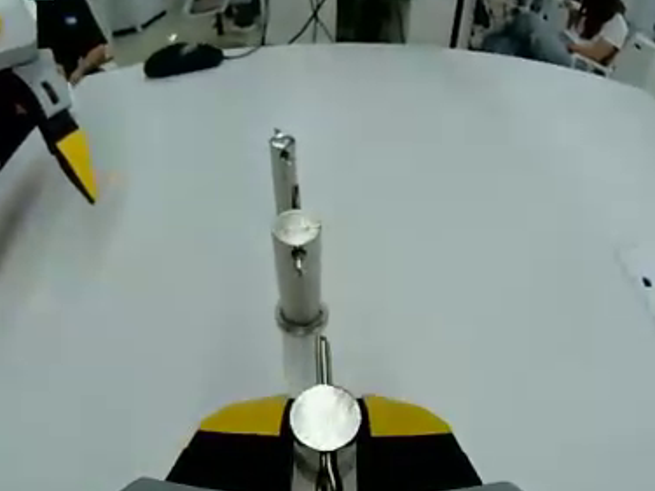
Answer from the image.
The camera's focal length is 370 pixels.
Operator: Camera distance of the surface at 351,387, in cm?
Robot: Approx. 16.3 centimetres.
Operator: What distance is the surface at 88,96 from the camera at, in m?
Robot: Approx. 0.401 metres.
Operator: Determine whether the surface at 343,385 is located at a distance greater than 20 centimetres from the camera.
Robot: Nope.
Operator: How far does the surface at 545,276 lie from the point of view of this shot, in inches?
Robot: Approx. 8.2 inches.
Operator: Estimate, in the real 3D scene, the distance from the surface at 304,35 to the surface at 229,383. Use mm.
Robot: Approx. 1961 millimetres.
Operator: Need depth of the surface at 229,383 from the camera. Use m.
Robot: Approx. 0.161 metres.
